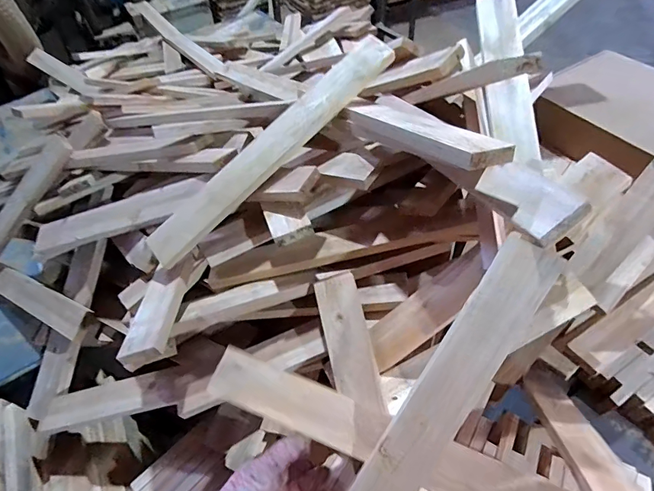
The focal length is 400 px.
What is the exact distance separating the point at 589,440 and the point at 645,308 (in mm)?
329

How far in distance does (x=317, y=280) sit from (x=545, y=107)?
57.9 cm

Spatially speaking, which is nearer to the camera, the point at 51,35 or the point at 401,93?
the point at 401,93

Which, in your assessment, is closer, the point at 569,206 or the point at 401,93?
the point at 569,206

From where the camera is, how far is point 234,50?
4.603 feet

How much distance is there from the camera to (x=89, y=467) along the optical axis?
71.8 centimetres

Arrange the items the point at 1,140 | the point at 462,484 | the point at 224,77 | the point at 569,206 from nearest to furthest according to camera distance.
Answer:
the point at 569,206 < the point at 462,484 < the point at 224,77 < the point at 1,140

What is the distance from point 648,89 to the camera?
0.753 meters

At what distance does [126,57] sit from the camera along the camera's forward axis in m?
1.513

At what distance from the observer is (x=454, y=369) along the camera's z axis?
1.382ft

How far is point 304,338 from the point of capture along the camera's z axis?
2.016ft

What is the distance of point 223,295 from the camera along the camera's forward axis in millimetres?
623

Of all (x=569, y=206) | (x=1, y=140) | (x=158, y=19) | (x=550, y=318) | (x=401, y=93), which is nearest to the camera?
(x=569, y=206)

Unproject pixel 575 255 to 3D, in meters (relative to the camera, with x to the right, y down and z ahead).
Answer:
(0.405, 0.016, 0.651)

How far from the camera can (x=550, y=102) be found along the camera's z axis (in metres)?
0.785

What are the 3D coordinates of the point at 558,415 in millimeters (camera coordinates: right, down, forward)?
(335, 246, 578)

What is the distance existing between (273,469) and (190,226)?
1.156 ft

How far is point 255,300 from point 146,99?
2.464 feet

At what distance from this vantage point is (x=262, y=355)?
0.616 meters

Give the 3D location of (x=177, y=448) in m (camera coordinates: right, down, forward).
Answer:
(-0.249, 0.338, 0.664)

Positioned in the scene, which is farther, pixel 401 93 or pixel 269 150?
pixel 401 93

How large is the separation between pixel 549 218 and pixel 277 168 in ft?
1.263

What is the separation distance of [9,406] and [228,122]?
67.5 cm
